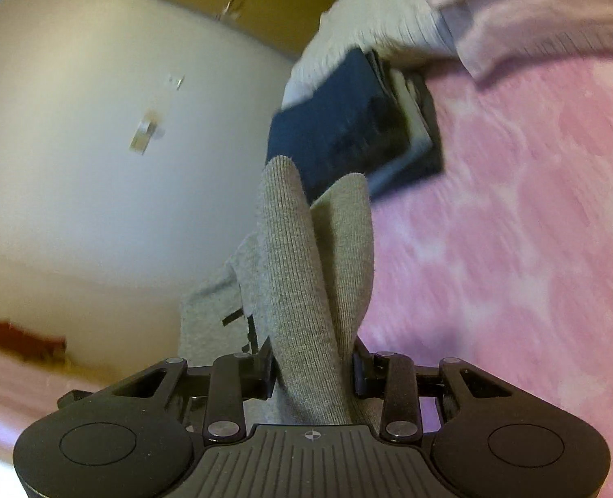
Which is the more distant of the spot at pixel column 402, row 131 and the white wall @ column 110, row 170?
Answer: the white wall @ column 110, row 170
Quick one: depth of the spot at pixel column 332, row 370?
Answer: 3.9 inches
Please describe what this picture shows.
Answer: A black gripper holds a piece of grey fabric above a pink patterned surface, with a folded dark blue cloth, pale pillow-like items and a pale wall in the background.
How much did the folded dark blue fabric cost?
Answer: The price of the folded dark blue fabric cannot be determined from the photo.
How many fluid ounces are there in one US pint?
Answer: There are 16 US fluid ounces in one US pint.
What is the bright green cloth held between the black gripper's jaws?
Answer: The cloth held between the jaws is grey rather than bright green.
